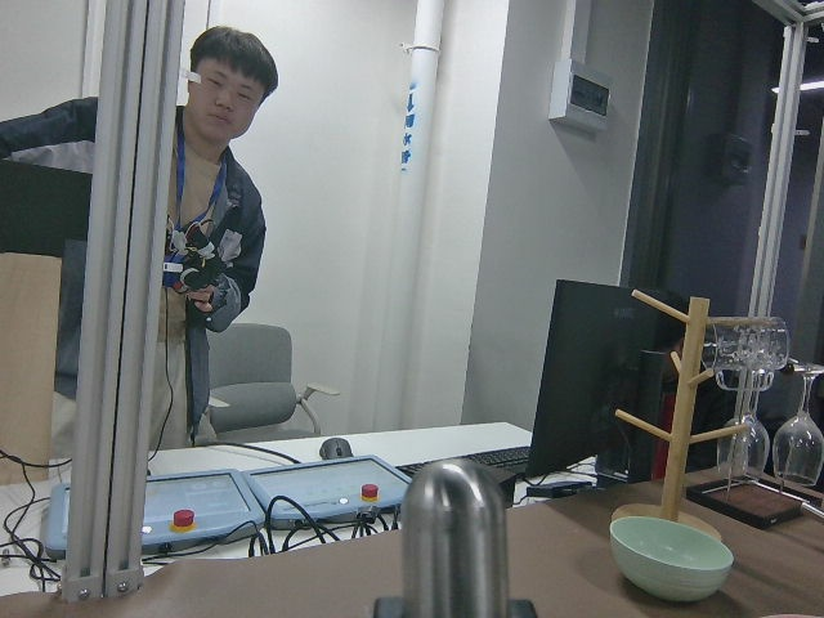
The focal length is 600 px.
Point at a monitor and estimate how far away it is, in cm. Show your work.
Position in the image: (605, 359)
Edges: (596, 455), (623, 287)
Span in pixels = √((623 − 596)² + (455 − 287)²) = 170 px
Real span ≈ 31.8 cm
Depth = focal length × real span / span in pixels = 600 × 31.8 / 170 = 112.2 cm
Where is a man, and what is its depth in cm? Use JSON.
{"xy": [213, 196], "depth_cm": 143.7}
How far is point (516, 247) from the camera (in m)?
2.540
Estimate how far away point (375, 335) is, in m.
2.880
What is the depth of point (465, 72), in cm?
252.8
